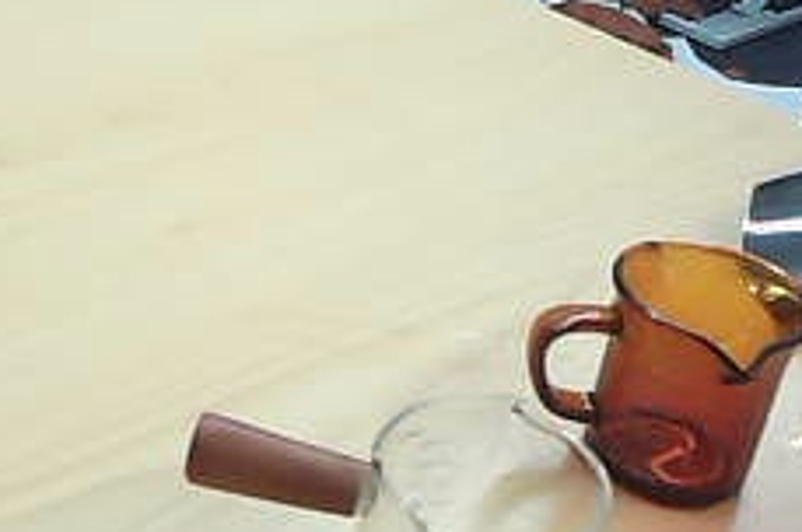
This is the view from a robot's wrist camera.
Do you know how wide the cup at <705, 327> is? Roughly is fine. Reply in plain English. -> About 7 centimeters across.
